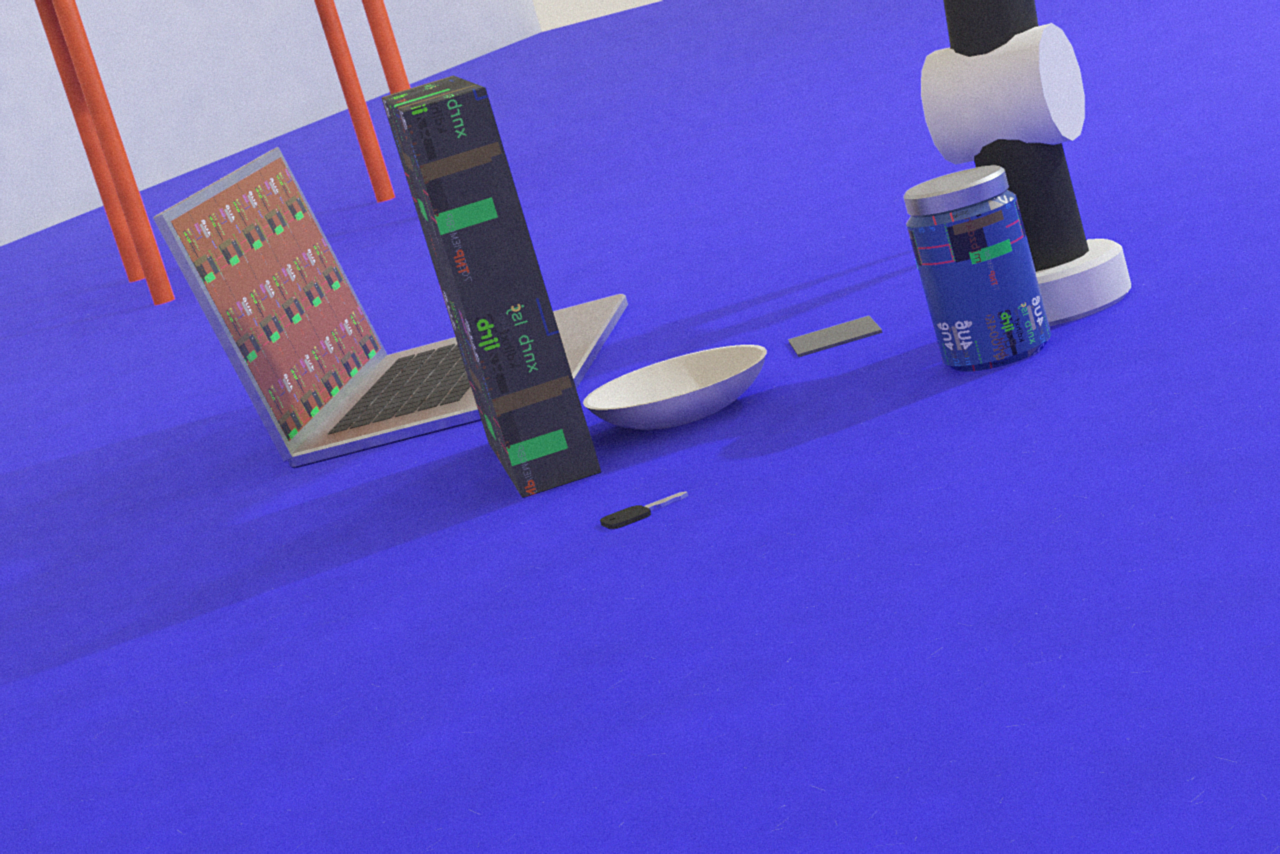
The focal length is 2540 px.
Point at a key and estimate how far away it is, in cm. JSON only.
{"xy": [636, 512], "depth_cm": 153.1}
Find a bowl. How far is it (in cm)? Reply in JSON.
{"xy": [676, 383], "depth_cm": 181.7}
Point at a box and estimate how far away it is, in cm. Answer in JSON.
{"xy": [491, 282], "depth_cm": 163.7}
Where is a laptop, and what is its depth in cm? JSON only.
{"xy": [322, 325], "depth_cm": 217.5}
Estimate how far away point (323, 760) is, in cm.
125.0
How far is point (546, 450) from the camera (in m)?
1.66
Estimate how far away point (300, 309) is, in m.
2.14
